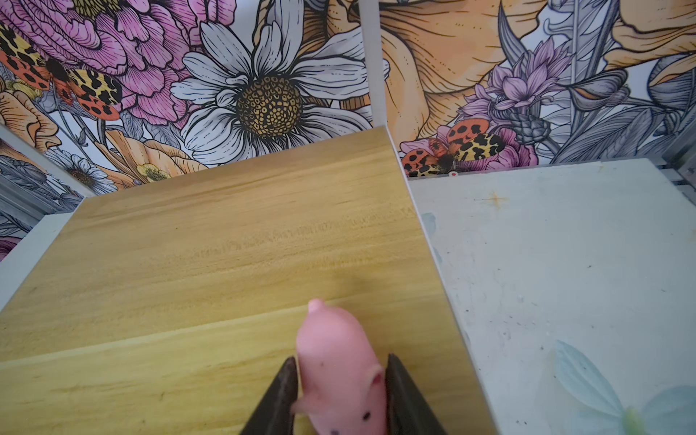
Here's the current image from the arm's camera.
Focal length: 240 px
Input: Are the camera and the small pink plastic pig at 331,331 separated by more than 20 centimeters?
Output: no
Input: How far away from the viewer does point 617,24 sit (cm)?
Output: 25.1 centimeters
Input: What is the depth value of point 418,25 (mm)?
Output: 264 millimeters
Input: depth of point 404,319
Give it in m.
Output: 0.115 meters
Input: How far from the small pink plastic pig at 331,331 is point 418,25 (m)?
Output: 0.311 meters
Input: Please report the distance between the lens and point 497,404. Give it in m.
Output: 0.217 meters
